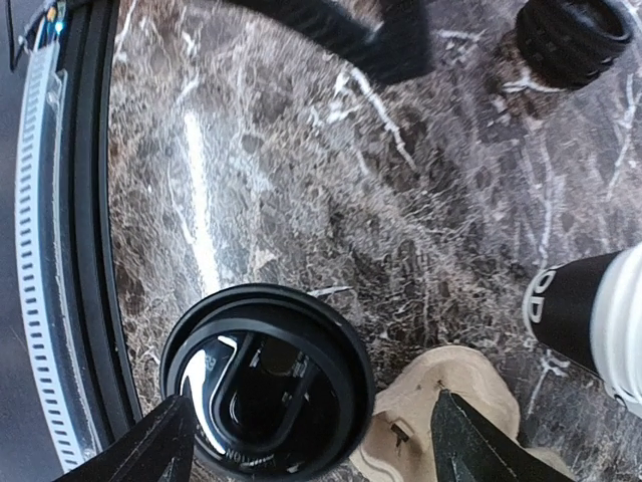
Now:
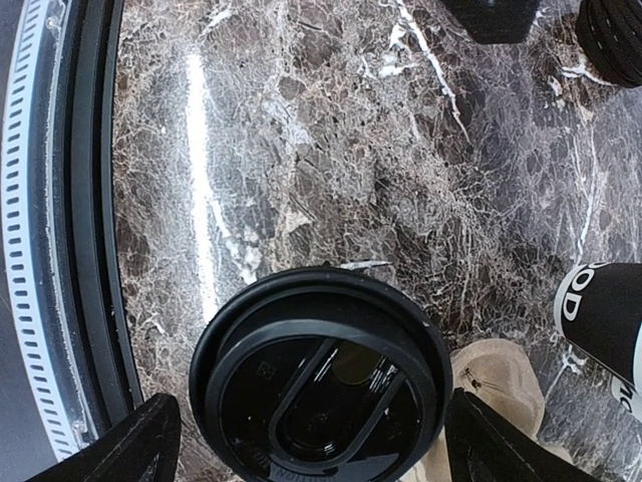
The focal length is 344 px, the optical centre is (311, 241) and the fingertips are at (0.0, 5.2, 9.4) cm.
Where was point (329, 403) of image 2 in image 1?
[262, 391]
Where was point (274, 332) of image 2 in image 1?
[210, 330]
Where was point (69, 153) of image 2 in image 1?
[73, 212]
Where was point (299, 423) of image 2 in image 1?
[239, 408]
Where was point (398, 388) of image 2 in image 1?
[314, 375]
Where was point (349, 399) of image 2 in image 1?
[278, 388]
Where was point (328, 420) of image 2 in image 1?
[263, 407]
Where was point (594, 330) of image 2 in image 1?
[559, 328]
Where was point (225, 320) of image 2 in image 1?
[183, 328]
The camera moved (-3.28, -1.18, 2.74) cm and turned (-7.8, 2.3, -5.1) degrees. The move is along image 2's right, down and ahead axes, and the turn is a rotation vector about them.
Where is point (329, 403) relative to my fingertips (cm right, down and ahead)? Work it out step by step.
Same point in image 1: (262, 391)
Lens distortion: too large to triangulate
Depth ~ 9.3 cm
Right of the camera ~ 0.5 cm
Down from the camera ~ 4.7 cm
From the fingertips = (right, down, depth) - fingertips = (0.5, 4.7, 9.3) - (0.0, 5.2, 9.4) = (0.5, -0.5, -0.1) cm
Between the fingers? yes
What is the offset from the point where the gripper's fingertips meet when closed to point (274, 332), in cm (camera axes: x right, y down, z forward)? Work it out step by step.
Same point in image 1: (210, 330)
Lens distortion: too large to triangulate
Depth ~ 8.8 cm
Right of the camera = (x - centre x) * depth / focal length = (274 - 311) * 8.8 / 344 = -0.9 cm
Down from the camera = (y - centre y) * depth / focal length = (332 - 241) * 8.8 / 344 = 2.3 cm
From the fingertips = (right, down, depth) - fingertips = (-0.9, 2.3, 8.8) - (0.0, 5.2, 9.4) = (-0.9, -2.9, -0.6) cm
Between the fingers? no
